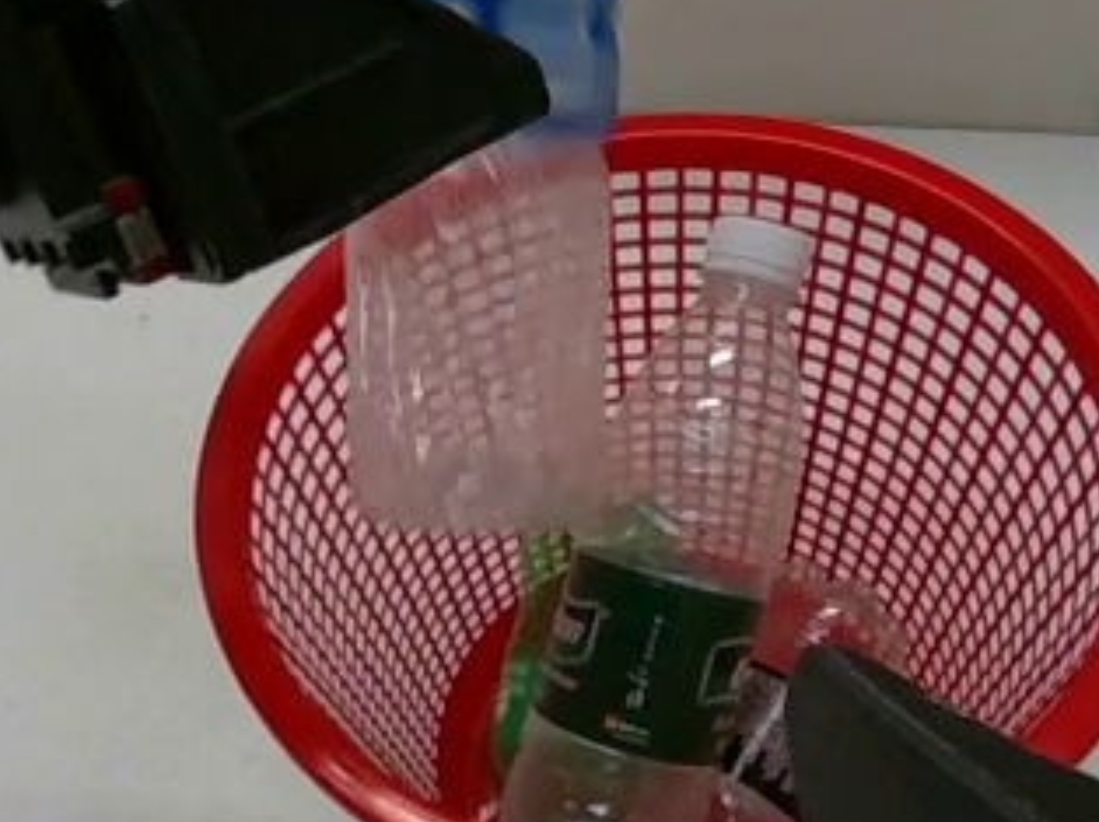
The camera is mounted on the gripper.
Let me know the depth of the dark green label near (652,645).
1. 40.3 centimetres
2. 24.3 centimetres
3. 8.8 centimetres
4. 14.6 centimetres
1.
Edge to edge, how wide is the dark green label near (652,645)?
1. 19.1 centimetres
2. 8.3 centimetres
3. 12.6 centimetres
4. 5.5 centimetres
4.
